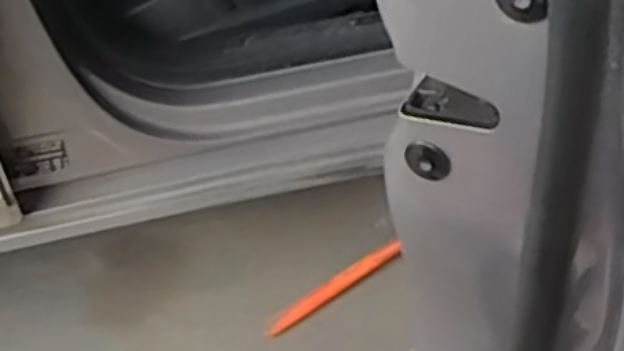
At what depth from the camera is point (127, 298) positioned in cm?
129.8

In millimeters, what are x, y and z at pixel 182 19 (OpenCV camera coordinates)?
(-185, -218, 1159)

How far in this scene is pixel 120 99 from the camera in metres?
0.999

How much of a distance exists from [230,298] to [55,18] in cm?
53.8

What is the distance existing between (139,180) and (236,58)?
22.6 cm

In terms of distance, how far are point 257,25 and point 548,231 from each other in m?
0.965

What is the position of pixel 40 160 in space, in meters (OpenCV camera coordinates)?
(-0.350, -0.018, 1.023)

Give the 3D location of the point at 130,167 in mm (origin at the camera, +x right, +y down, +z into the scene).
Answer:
(-243, -10, 1066)

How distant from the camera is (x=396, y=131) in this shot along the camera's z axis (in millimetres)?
1216

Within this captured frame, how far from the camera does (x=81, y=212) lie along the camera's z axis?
1.078 meters

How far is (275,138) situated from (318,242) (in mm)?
235

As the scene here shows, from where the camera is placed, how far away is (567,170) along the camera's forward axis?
0.263 m

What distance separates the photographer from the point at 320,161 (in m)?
1.190

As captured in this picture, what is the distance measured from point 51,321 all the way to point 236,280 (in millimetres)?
309

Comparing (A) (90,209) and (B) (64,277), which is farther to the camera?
(B) (64,277)

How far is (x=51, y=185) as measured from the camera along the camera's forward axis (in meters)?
1.048

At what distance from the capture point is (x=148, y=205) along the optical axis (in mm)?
1140

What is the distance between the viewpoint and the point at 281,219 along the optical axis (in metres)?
1.347

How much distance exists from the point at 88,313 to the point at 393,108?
1.931 feet
